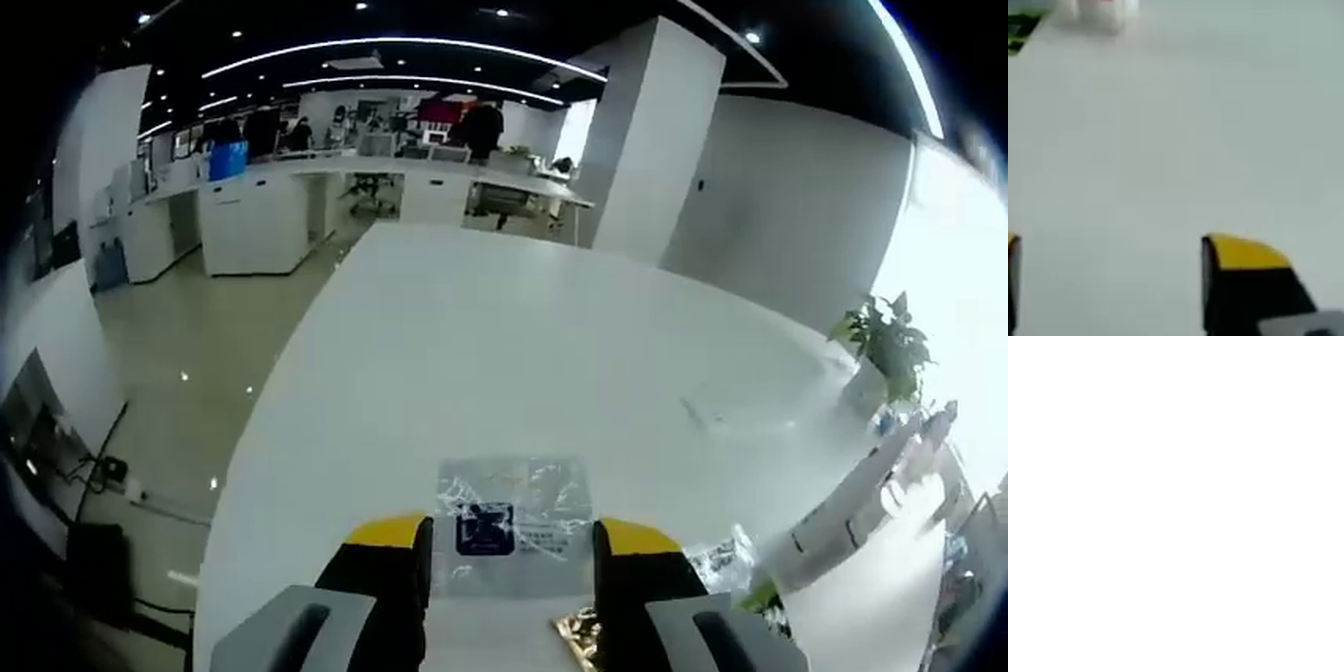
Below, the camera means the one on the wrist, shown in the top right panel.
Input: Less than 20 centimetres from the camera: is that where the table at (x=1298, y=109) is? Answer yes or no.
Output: no
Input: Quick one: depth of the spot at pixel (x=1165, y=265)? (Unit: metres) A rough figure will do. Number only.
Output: 0.21
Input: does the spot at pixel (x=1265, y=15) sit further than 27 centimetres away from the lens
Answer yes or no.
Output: yes
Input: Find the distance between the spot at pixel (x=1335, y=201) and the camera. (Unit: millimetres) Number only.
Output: 254
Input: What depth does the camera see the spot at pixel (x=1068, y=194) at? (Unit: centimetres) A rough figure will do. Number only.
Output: 23
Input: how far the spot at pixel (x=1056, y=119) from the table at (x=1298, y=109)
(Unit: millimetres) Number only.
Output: 222
